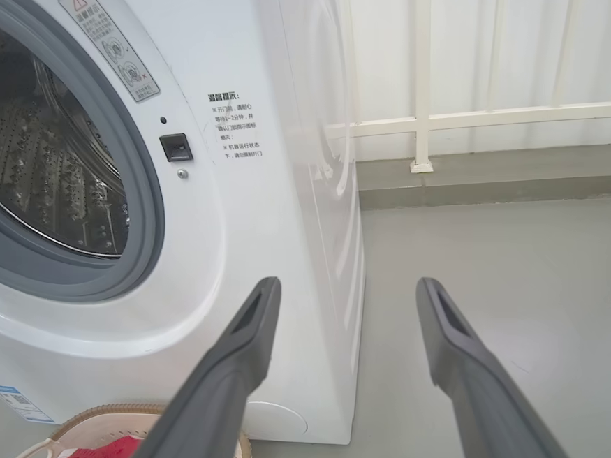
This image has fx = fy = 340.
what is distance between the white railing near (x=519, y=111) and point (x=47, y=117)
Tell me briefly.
About 119.0 cm.
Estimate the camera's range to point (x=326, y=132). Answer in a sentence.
I'd estimate 41.8 cm.
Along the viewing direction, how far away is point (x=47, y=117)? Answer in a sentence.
I'd say 64.3 cm.
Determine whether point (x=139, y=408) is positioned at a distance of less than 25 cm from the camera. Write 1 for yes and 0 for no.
0
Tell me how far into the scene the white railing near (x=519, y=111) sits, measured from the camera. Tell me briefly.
Estimated at 98.5 cm.
